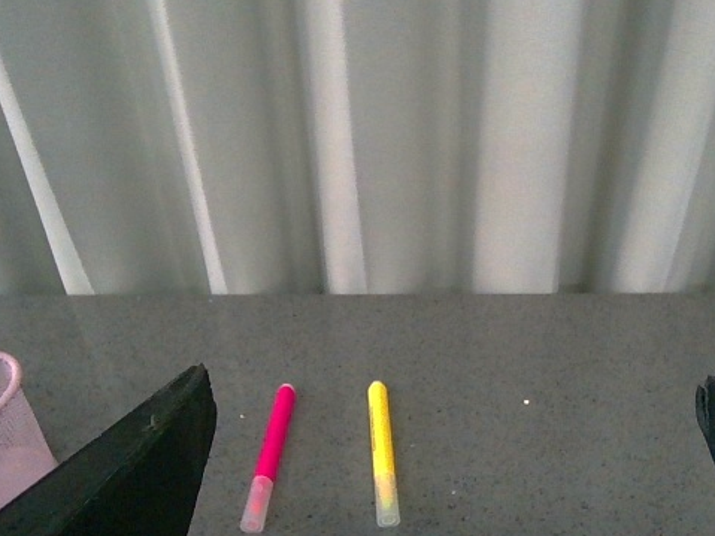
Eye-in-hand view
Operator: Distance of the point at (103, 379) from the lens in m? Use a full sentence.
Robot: The distance from the camera to the point at (103, 379) is 0.561 meters.
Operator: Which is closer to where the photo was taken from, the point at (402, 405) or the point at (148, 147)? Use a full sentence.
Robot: Checking the point at (402, 405) against the point at (148, 147), the one with less depth is the point at (402, 405).
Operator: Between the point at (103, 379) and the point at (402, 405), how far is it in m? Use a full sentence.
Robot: A string stretched from the point at (402, 405) to the point at (103, 379) would measure 0.276 meters.
